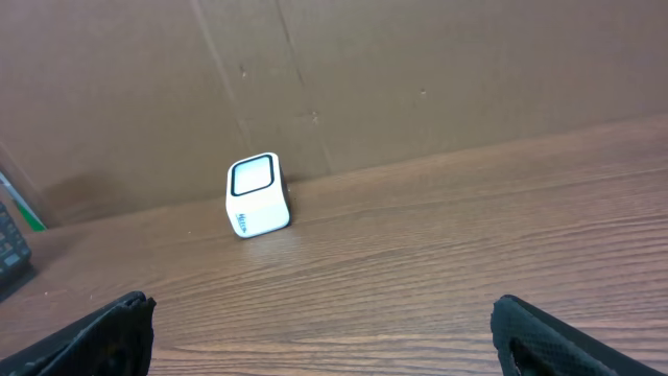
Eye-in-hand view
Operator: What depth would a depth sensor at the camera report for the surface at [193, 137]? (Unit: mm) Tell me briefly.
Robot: That's 680 millimetres.
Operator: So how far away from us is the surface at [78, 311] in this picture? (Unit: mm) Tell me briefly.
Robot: Maybe 477 millimetres.
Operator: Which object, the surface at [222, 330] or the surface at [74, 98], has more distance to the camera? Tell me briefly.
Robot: The more distant is the surface at [74, 98].
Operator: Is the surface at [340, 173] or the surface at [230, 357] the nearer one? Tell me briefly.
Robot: The surface at [230, 357] sits closer.
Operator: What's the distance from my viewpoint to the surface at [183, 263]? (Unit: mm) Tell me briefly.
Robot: I'd estimate 517 millimetres.
